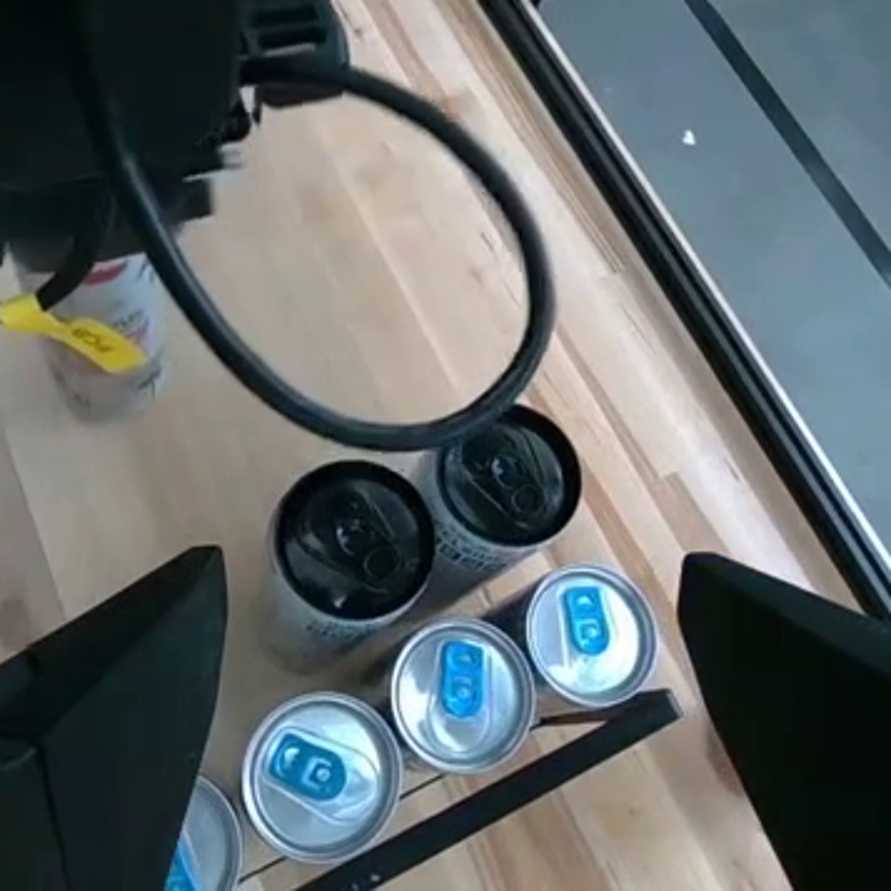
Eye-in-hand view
What's the end-effector-frame vertical offset between the gripper's line and the lid near (462,695)?
A: down by 0.123 m
B: up by 0.123 m
A
Along the approach direction, how far must the gripper still advance to reach the black-topped can near (350,525)?
A: 0.147 m
B: 0.439 m
C: 0.254 m
D: 0.758 m
A
Test item: indicate whether the black-topped can near (350,525) is located left or right of the gripper.
A: left
B: right
A
